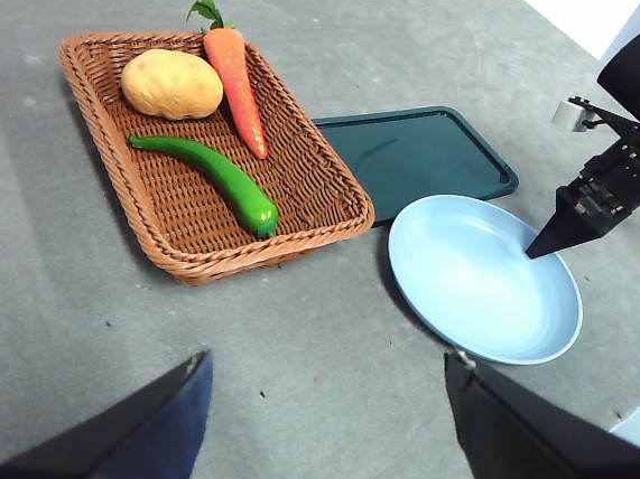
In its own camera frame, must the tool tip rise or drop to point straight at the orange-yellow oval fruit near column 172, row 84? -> Up
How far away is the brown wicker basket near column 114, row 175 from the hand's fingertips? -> Roughly 12.4 inches
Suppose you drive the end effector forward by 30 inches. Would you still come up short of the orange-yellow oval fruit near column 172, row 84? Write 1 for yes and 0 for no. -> 0
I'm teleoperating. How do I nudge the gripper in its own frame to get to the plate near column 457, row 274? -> Right 4.9 inches / down 4.6 inches / forward 14.3 inches
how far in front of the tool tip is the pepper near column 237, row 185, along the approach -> Roughly 12.9 inches
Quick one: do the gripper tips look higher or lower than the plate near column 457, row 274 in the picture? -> Lower
